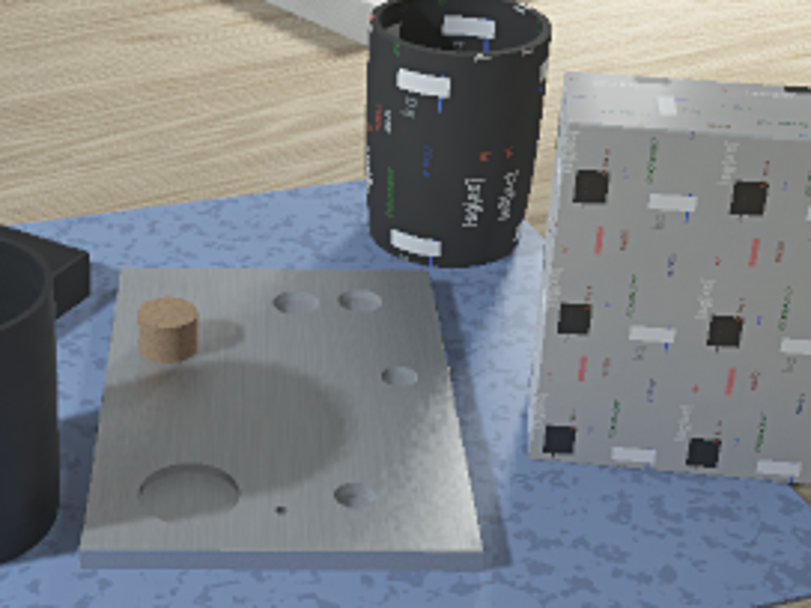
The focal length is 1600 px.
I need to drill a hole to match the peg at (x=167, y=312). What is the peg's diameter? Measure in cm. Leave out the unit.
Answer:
2.4
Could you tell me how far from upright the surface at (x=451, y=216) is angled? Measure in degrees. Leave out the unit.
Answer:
4
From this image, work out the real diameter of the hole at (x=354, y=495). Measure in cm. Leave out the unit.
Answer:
1.5
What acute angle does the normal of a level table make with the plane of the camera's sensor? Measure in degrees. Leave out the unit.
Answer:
30
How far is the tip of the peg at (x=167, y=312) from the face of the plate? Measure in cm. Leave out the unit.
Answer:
1.7
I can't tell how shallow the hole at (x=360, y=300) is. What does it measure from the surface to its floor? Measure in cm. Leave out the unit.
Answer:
0.4
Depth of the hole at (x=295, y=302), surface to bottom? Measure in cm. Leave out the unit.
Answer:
0.5
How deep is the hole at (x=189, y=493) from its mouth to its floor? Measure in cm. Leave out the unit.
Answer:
0.4
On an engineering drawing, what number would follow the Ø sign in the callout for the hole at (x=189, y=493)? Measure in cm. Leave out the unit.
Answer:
3.6
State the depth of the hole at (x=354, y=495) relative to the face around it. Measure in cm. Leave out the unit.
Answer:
0.5
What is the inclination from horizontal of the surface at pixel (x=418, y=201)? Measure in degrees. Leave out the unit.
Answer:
86
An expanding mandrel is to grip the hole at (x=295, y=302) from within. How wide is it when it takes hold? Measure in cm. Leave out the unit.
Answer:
2.0
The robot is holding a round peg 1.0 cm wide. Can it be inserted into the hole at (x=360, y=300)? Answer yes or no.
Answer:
yes
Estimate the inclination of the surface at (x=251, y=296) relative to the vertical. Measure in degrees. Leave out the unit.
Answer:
90
